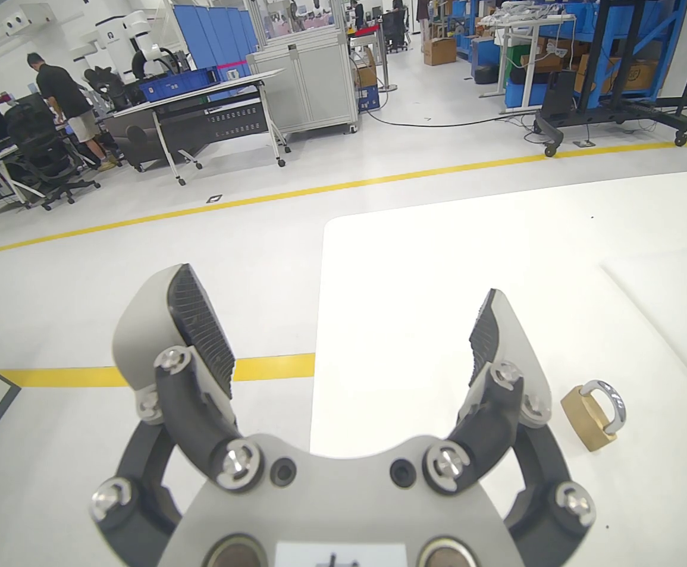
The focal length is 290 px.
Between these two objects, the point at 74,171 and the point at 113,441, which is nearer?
the point at 113,441

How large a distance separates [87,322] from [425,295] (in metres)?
2.12

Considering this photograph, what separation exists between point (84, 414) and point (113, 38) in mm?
4259

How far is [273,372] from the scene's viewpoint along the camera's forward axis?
1219mm

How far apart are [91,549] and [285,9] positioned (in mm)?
3911

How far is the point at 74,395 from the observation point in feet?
4.29

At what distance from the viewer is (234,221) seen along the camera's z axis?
216.8 cm

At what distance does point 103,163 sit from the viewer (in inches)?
163.53

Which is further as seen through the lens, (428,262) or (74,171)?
(74,171)

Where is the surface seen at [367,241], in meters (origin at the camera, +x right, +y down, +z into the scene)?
(0.038, -0.065, 0.443)

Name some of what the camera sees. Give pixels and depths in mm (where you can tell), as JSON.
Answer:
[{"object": "thin white sheet", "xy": [661, 318]}, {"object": "padlock", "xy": [592, 417], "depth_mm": 210}]

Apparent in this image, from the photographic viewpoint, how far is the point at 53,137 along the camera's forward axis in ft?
10.49

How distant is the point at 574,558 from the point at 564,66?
3500mm

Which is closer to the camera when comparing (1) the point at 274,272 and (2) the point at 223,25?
(1) the point at 274,272

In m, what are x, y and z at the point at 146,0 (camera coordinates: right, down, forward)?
(-3.678, -5.242, 4.706)

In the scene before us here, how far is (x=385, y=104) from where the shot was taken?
3.71m

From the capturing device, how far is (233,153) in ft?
10.82

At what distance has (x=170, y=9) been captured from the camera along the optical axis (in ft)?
15.27
